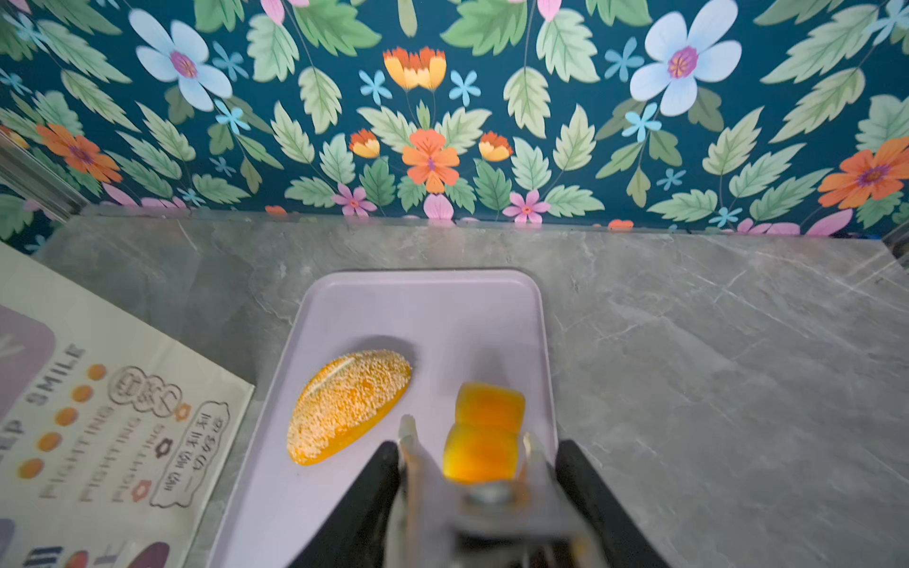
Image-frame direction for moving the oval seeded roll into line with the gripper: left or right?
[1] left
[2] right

2

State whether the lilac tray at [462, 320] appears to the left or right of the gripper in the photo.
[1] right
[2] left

2

